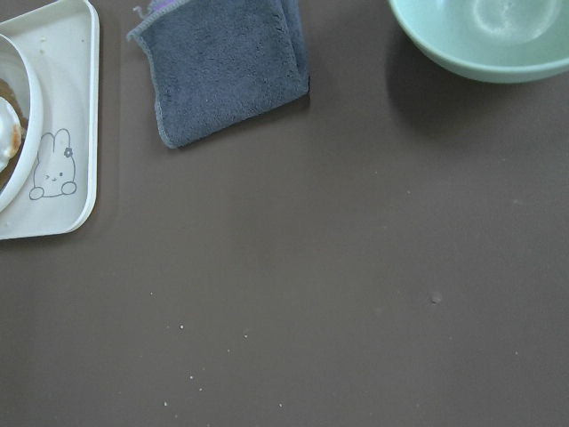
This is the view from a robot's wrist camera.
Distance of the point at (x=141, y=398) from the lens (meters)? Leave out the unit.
0.318

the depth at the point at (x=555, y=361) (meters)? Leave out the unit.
0.221

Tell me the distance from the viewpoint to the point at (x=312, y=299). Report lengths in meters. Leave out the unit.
0.276

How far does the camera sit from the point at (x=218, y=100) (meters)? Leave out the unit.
0.307

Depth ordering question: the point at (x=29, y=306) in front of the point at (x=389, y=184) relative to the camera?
No

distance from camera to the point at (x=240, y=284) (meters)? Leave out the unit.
0.297

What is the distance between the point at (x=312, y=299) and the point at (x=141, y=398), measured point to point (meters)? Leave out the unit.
0.161

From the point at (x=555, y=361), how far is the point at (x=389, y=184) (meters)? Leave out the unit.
0.134

